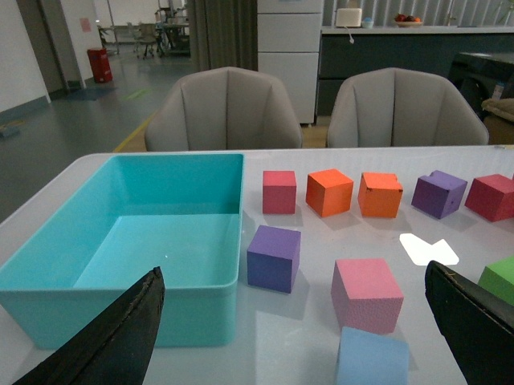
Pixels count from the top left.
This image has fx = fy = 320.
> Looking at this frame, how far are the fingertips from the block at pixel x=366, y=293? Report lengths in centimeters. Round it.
27 centimeters
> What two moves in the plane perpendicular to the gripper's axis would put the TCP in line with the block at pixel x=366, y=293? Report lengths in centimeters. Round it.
11 centimeters right and 19 centimeters down
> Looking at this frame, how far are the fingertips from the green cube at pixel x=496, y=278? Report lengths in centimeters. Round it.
38 centimeters
